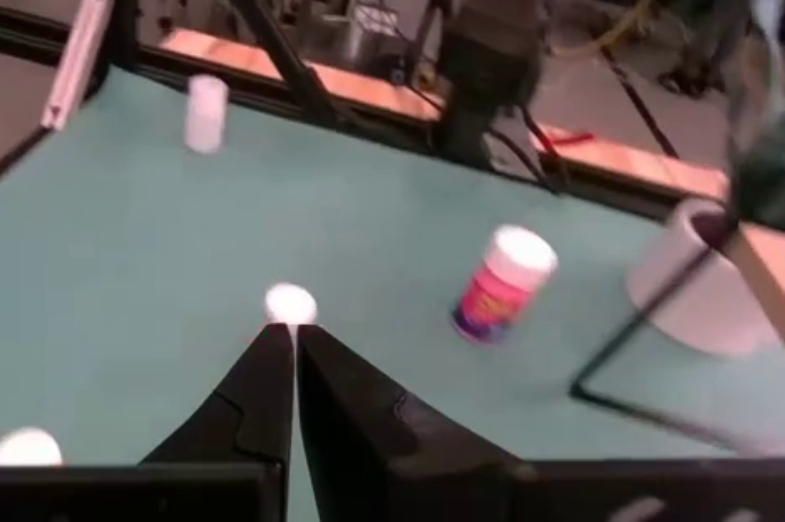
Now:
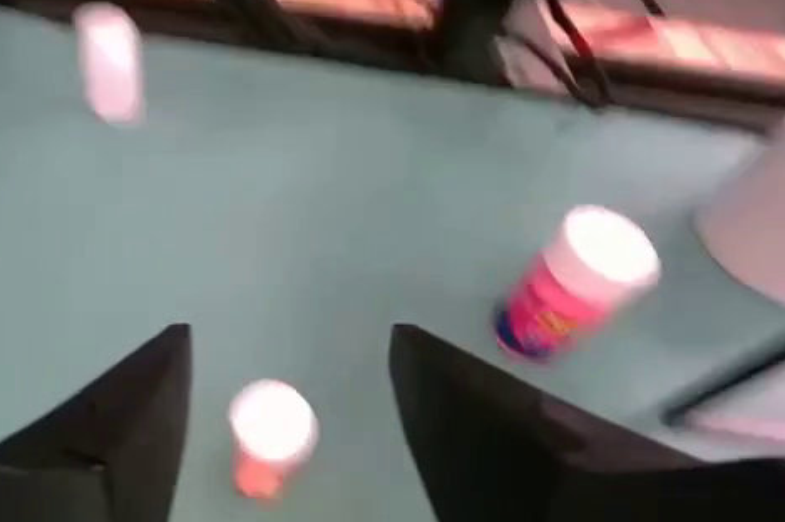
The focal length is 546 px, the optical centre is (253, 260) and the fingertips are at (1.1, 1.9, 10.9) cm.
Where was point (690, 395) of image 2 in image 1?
[581, 368]
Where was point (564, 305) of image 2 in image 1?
[499, 291]
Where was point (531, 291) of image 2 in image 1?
[477, 284]
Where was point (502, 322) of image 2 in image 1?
[458, 311]
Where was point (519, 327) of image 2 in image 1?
[468, 312]
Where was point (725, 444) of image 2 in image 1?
[606, 410]
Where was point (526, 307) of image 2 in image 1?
[473, 297]
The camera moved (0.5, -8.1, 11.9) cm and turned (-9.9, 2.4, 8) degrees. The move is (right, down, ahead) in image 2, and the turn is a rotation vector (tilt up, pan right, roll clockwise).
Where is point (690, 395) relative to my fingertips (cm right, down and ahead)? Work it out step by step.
Same point in image 1: (581, 368)
Lens distortion: small
With the camera's turn undone = (581, 368) rotated by (9.9, -2.4, -8) degrees = (552, 228)
Disparity in y = 228 − 395 = -167 px
Pixels from centre = 228 − 260 = -32 px
Depth = (focal length × move down − pixels from centre × move ahead) / disparity = (546 × (-8.1) − (-32) × 11.9) / (-167) = (-4422.6 − (-380.8)) / (-167) = -4041.8 / (-167) = 24.2 cm
Right of the camera ≈ 19.7 cm
Down from the camera ≈ 6.1 cm
Offset = (right, down, depth) − fingertips = (19.7, 6.1, 24.2) − (1.1, 1.9, 10.9) = (18.6, 4.2, 13.3) cm
Is that point where the fingertips would close? no
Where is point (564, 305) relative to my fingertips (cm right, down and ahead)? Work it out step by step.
Same point in image 1: (499, 291)
Lens distortion: small
With the camera's turn undone = (499, 291) rotated by (9.9, -2.4, -8) degrees = (470, 164)
Disparity in y = 164 − 305 = -141 px
Pixels from centre = 164 − 260 = -96 px
Depth = (focal length × move down − pixels from centre × move ahead) / disparity = (546 × (-8.1) − (-96) × 11.9) / (-141) = (-4422.6 − (-1142.4)) / (-141) = -3280.2 / (-141) = 23.3 cm
Right of the camera = (x − centre x) × depth / focal length = (564 − 253) × 23.3 / 546 = 13.3 cm
Down from the camera = (y − centre y) × depth / focal length = (305 − 260) × 23.3 / 546 = 1.9 cm
Offset = (right, down, depth) − fingertips = (13.3, 1.9, 23.3) − (1.1, 1.9, 10.9) = (12.2, 0.0, 12.4) cm
Is that point where the fingertips would close? no
